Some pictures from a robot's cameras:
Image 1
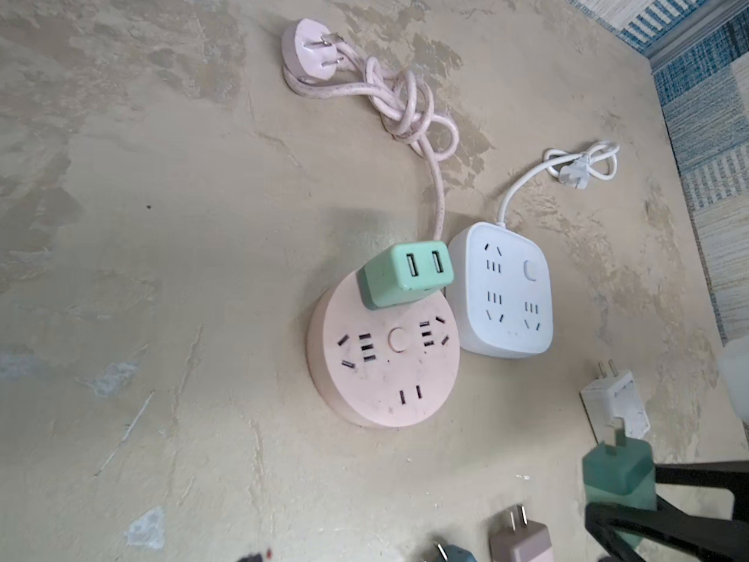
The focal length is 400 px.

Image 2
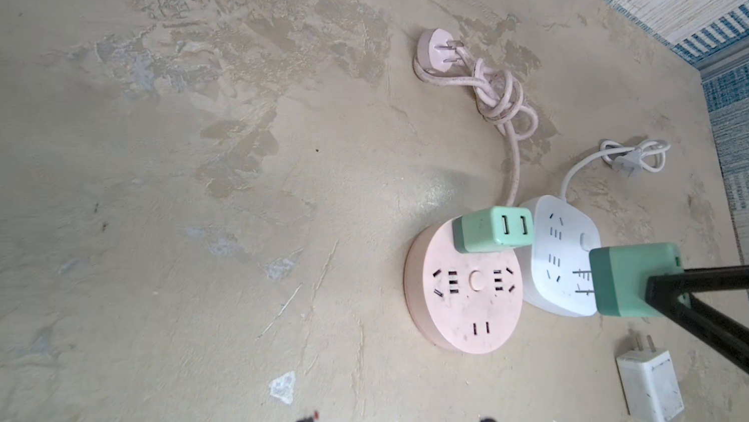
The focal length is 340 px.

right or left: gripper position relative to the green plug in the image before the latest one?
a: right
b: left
b
